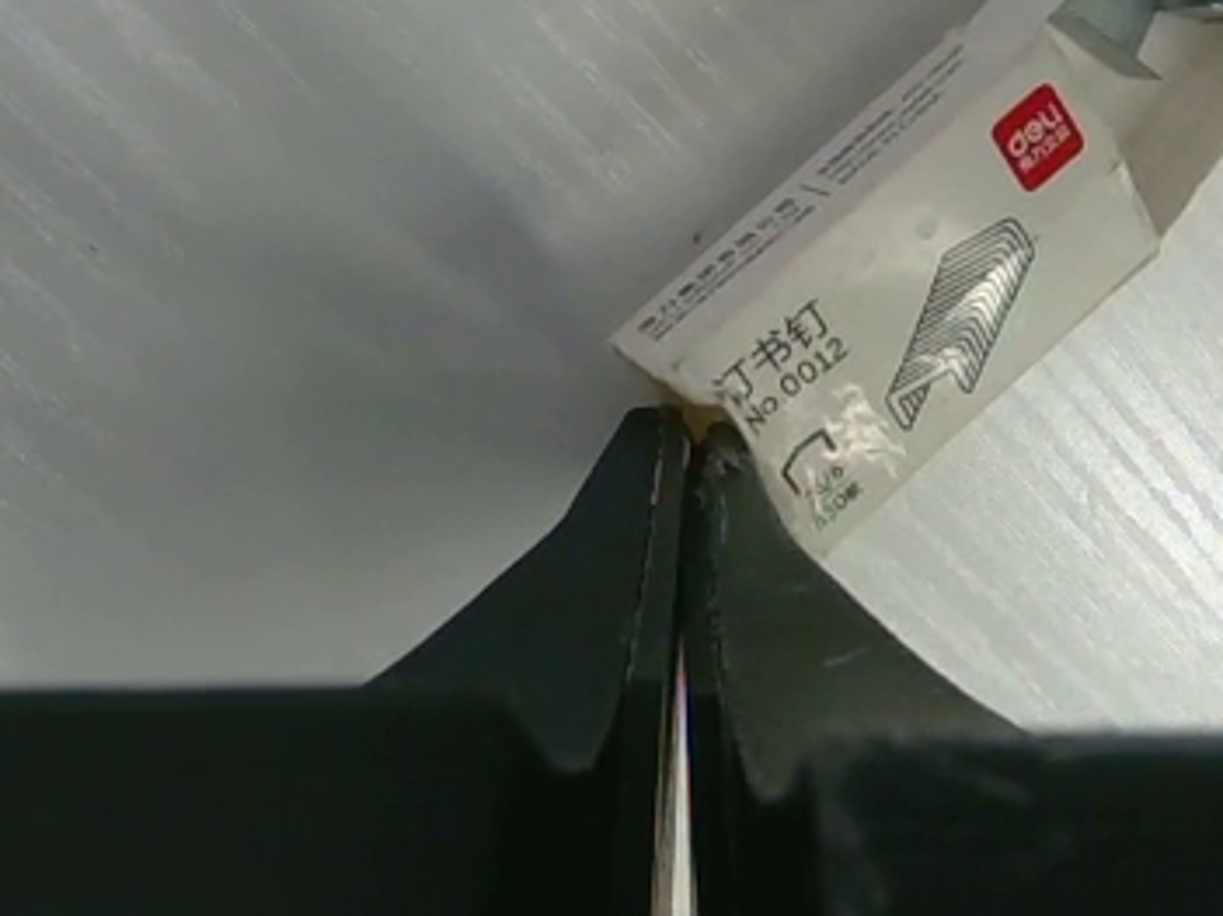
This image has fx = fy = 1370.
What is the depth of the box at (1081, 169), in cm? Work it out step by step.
Physical span ≈ 3.1 cm
Endpoints: (948, 39), (1155, 241)
Span in the image = √((1155 − 948)² + (241 − 39)²) = 289 px
Depth = focal length × physical span / span in the image = 1370 × 3.1 / 289 = 14.7 cm
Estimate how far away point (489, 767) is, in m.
0.04
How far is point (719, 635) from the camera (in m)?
0.09
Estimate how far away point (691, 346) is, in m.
0.13
